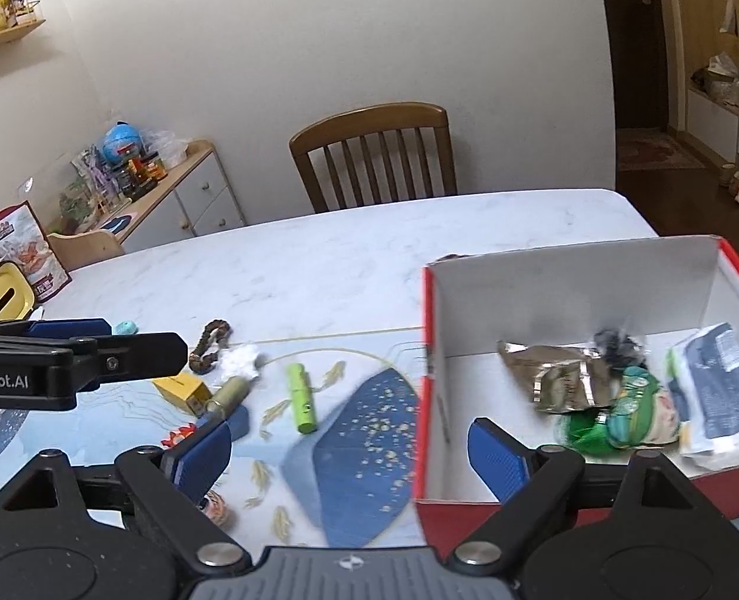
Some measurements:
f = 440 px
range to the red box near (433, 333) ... 309 mm
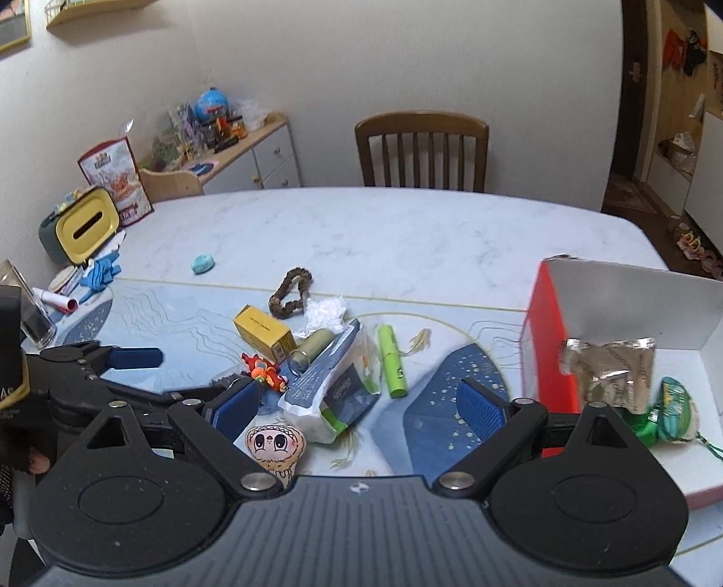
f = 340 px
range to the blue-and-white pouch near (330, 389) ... 265 mm
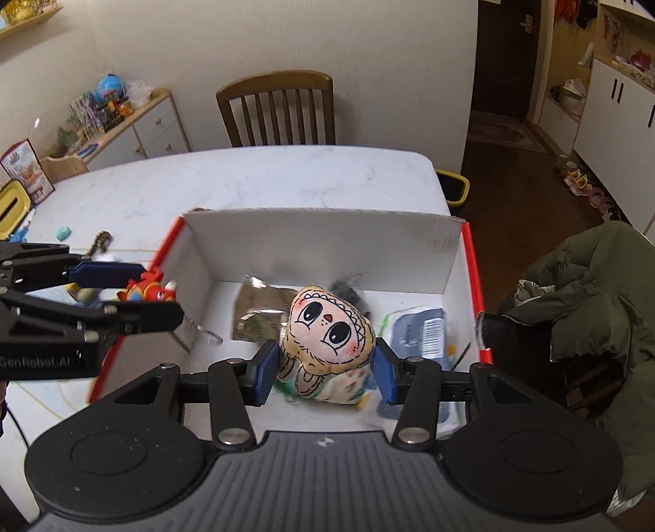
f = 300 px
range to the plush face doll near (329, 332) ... 133 mm
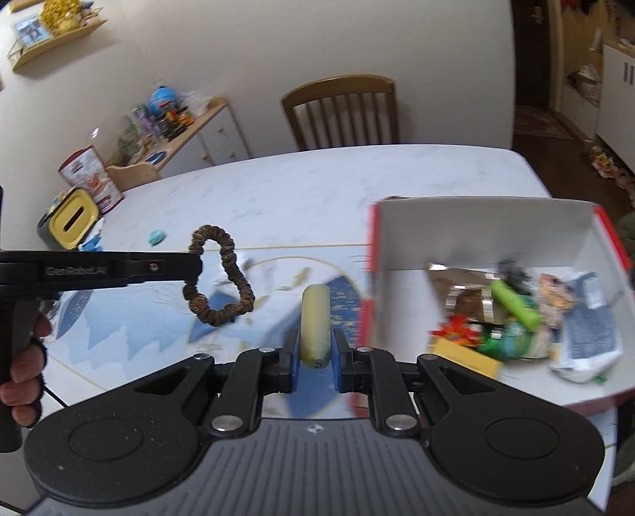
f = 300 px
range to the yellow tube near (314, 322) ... 145 mm
